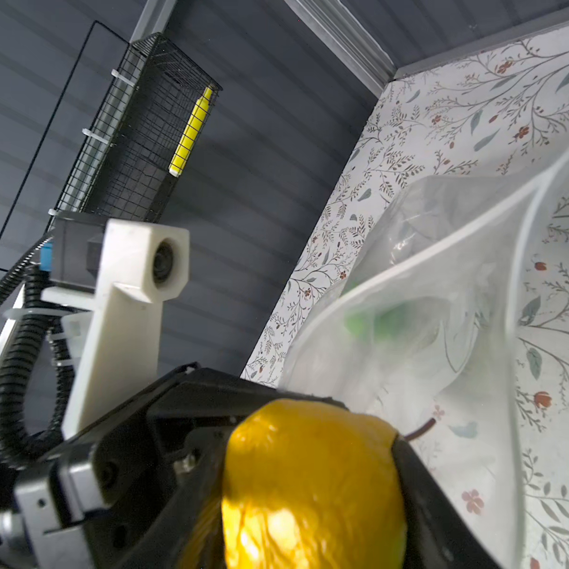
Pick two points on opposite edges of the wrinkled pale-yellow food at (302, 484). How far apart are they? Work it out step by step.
True size ≈ 4.2 cm
Edge pixels: (223, 484), (399, 484)
Size in pixels = 399 - 223 = 176 px
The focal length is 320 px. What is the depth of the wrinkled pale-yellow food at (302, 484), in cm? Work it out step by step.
Depth = focal length * true size / size in pixels = 320 * 4.2 / 176 = 7.6 cm
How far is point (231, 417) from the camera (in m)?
0.13
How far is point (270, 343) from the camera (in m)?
0.61
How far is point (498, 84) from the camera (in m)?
0.39
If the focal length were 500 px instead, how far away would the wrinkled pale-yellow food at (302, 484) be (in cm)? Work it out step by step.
Depth = focal length * true size / size in pixels = 500 * 4.2 / 176 = 11.9 cm
